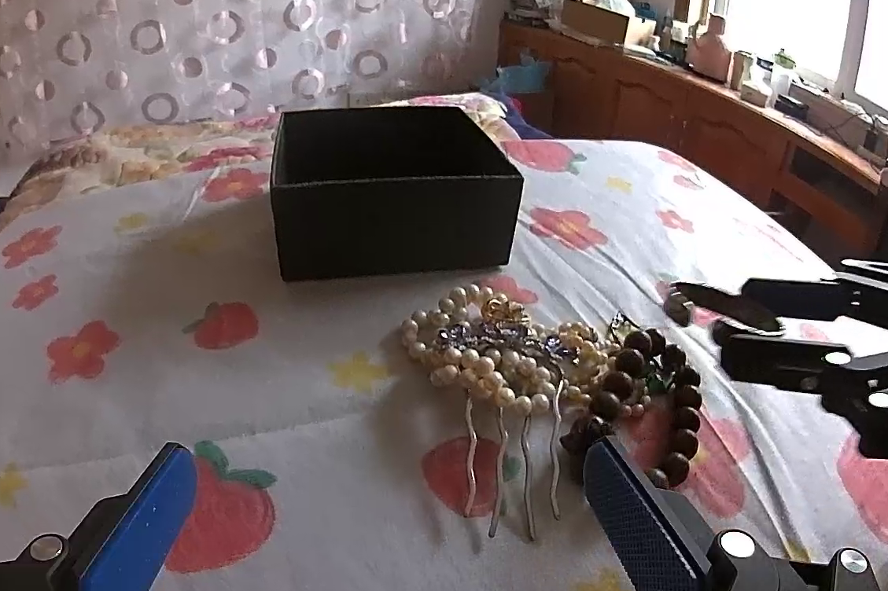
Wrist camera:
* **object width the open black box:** 4.9 in
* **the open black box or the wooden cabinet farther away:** the wooden cabinet
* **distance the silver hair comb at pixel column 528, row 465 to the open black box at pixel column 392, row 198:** 5.4 in
